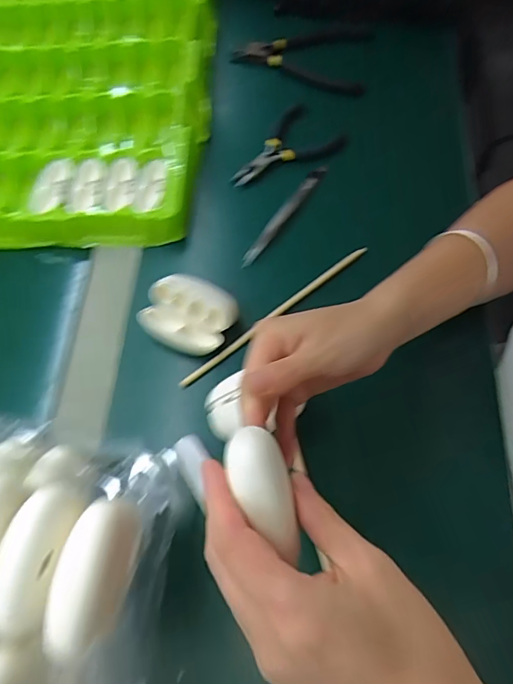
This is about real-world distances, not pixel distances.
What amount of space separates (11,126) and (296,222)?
1.105 ft

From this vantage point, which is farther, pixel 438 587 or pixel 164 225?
pixel 164 225

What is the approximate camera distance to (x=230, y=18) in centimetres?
49.3

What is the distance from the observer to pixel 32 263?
43.3cm

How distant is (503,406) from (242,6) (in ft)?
1.574

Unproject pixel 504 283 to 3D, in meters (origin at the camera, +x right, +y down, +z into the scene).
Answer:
(0.190, -0.045, 0.358)

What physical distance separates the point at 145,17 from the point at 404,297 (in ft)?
1.618

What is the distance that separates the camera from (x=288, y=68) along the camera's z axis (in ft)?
1.651

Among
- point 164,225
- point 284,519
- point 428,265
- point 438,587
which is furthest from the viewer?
point 164,225

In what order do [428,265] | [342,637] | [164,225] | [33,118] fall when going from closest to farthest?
1. [342,637]
2. [428,265]
3. [164,225]
4. [33,118]

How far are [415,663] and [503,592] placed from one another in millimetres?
222

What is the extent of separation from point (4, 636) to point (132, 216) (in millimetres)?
306

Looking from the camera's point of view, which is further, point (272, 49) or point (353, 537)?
point (272, 49)

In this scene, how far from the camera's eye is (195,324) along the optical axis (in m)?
0.371

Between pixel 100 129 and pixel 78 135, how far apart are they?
0.025 metres

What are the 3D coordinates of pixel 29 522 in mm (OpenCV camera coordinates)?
(-113, 90, 233)

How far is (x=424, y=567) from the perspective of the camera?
1.172 ft

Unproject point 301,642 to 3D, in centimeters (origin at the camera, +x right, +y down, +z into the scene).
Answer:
(1.6, 10.4, 16.2)

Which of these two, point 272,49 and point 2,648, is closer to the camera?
point 2,648

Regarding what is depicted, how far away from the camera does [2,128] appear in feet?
1.675

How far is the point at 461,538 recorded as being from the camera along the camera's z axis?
0.360 m

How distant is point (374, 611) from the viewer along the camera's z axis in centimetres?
17.6

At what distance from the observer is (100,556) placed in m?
0.232
